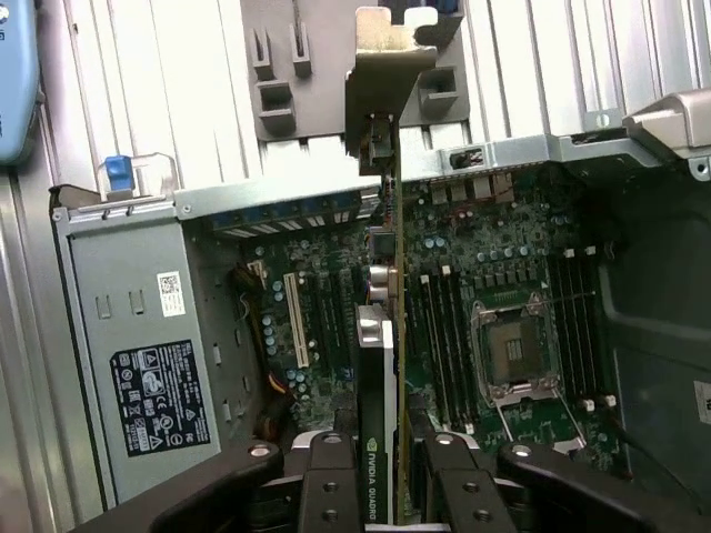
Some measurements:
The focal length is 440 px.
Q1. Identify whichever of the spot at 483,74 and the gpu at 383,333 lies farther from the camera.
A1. The spot at 483,74.

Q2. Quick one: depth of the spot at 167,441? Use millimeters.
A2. 261 millimeters.

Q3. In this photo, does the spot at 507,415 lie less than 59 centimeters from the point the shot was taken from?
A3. Yes.

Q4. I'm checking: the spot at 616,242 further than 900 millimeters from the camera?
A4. No.

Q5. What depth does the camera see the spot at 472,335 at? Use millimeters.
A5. 413 millimeters.

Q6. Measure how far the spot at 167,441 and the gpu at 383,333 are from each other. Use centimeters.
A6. 19.6 centimeters.

